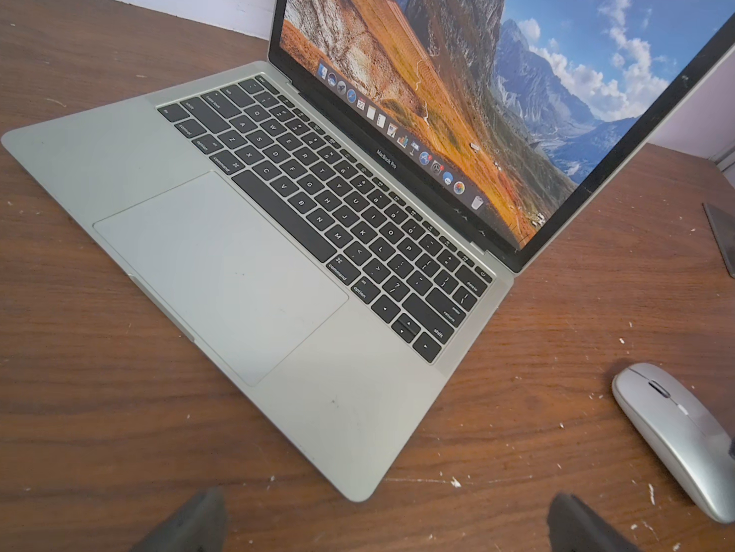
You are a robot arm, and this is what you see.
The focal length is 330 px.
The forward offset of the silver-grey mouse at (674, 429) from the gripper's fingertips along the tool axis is 135 mm.
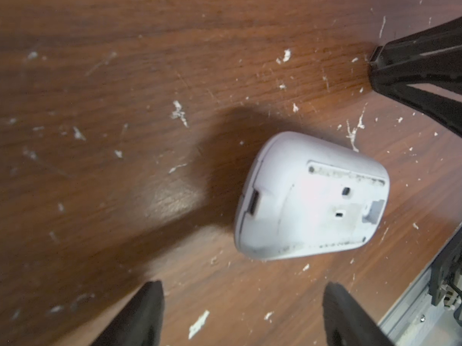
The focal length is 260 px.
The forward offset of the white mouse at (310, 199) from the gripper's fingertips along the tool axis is 29 mm.
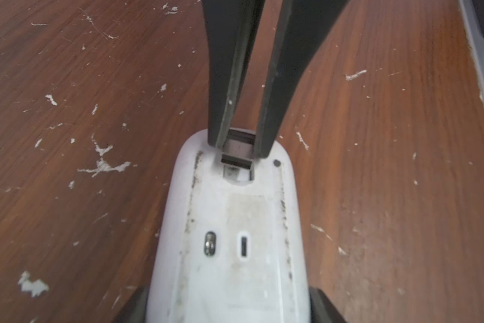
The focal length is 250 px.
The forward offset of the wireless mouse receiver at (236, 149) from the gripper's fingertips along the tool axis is 36 mm.
